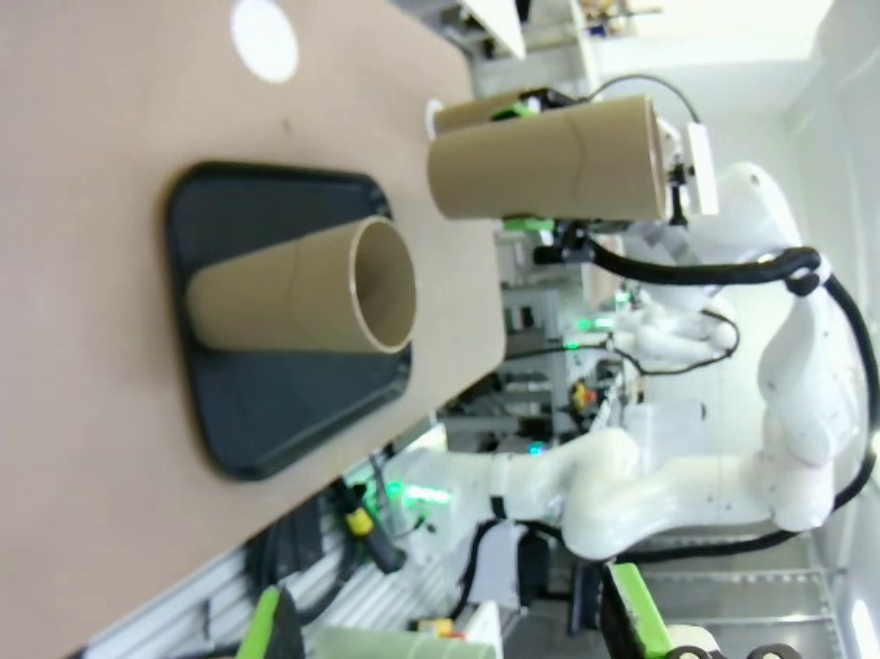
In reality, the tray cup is 7 cm wide.
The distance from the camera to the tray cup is 34 cm.
